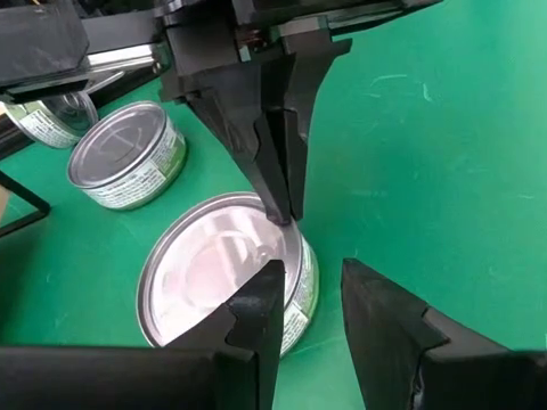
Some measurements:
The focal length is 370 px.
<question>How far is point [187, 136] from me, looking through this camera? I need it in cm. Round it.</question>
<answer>roughly 30 cm</answer>
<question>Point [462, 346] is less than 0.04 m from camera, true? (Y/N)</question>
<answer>N</answer>
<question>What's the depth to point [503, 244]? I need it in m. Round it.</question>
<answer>roughly 0.16 m</answer>
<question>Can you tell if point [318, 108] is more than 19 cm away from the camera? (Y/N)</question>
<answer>Y</answer>
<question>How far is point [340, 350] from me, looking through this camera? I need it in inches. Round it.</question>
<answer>roughly 6 in</answer>
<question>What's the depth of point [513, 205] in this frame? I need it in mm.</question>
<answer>roughly 165 mm</answer>
